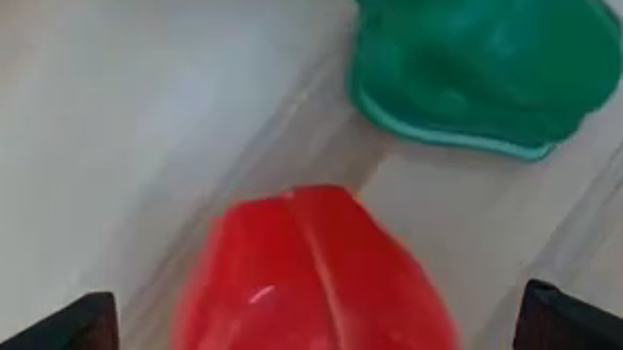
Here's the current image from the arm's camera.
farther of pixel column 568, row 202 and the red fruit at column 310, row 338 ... Pixel column 568, row 202
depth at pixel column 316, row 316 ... 126 millimeters
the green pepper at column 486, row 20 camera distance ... 131 millimeters
